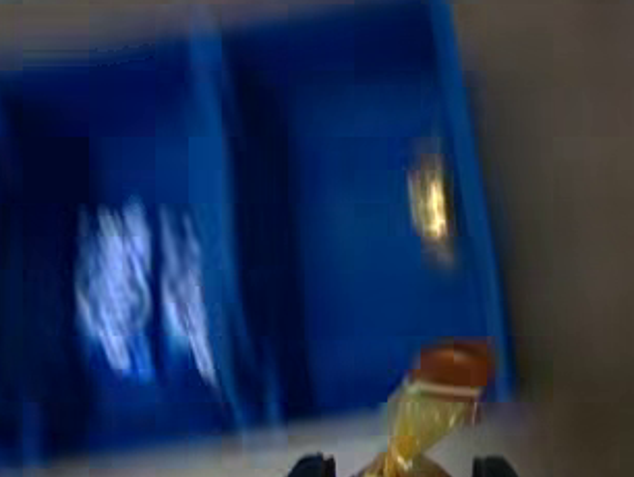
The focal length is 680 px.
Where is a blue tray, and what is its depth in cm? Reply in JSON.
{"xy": [257, 129], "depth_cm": 28.6}
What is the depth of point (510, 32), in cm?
34.9
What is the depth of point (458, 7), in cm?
35.7
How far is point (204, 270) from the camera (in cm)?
23.9
